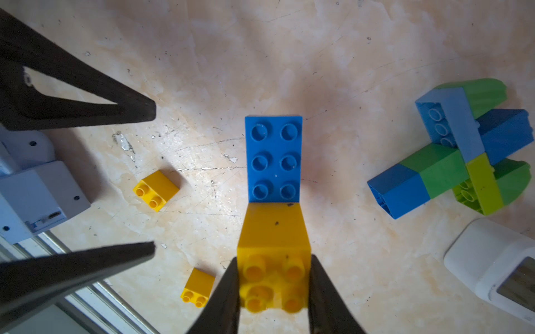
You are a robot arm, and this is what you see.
**In a camera coordinate system whose z axis points into the scene, would the blue brick near (274, 135) sit at a higher z than the small yellow sloped lego brick near (196, 294)?
1. no 2. yes**
1

**Comparing closeness to the camera, which of these claims is accurate: the blue brick near (274, 135) is nearer or the small yellow sloped lego brick near (196, 294) is nearer?
1. the small yellow sloped lego brick is nearer 2. the blue brick is nearer**
2

